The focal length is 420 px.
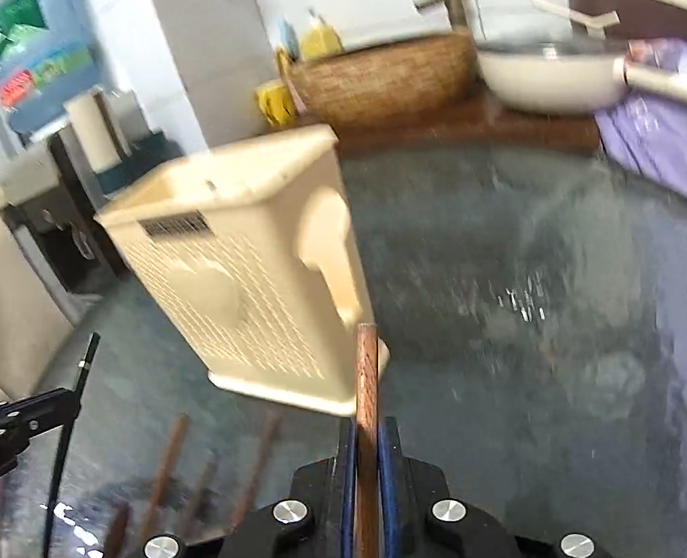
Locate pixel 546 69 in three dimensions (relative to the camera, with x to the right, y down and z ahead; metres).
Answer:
(0.303, -0.330, 0.528)

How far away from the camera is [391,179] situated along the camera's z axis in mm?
536

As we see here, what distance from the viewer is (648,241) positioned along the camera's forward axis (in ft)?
0.992

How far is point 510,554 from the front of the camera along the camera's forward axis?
2.15 inches

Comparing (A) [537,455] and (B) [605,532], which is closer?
(B) [605,532]

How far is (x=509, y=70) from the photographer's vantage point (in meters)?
0.576

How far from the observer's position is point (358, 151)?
0.710 meters

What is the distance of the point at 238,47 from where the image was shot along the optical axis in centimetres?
97.5

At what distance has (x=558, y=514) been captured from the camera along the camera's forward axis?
16.2 cm

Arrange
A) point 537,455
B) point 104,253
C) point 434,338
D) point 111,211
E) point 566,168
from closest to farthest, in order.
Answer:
point 537,455
point 111,211
point 434,338
point 566,168
point 104,253

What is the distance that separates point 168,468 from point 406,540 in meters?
0.248

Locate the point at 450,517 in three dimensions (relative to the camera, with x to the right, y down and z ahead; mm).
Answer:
(20, 45, 67)

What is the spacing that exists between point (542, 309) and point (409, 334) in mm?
101

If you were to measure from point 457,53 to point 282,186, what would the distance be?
66.5 cm

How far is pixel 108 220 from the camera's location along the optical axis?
8.67 inches

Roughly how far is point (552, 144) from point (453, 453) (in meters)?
0.546

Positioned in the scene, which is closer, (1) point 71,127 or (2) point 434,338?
(2) point 434,338

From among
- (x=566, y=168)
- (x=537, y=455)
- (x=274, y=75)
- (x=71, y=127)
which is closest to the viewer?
(x=537, y=455)

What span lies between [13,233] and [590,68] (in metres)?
1.326

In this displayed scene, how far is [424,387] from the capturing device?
25.6 centimetres

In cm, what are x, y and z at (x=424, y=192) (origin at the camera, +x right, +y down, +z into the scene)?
(9.5, -10.4, 48.3)

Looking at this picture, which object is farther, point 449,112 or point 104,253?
point 104,253

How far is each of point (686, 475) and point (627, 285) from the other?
163mm
